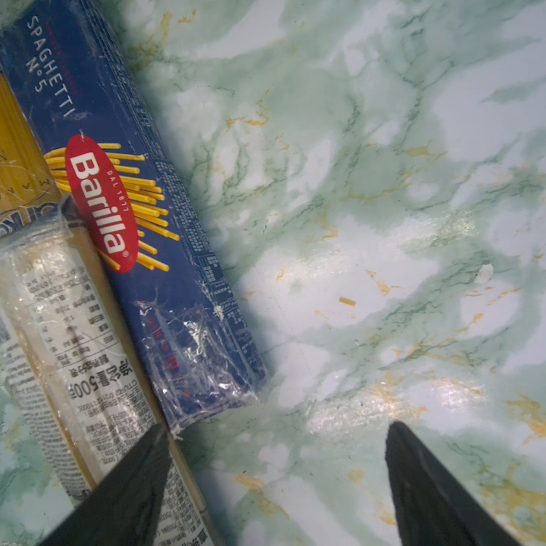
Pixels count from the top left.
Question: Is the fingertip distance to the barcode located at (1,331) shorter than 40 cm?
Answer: Yes.

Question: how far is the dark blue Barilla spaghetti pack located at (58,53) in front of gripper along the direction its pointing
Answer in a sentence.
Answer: To be level with the dark blue Barilla spaghetti pack located at (58,53), the gripper must still advance 6.2 in.

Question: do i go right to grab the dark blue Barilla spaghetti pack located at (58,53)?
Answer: No.

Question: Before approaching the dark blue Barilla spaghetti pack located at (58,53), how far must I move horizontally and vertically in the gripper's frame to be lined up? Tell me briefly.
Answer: Go 5.1 in left and 4.4 in up.

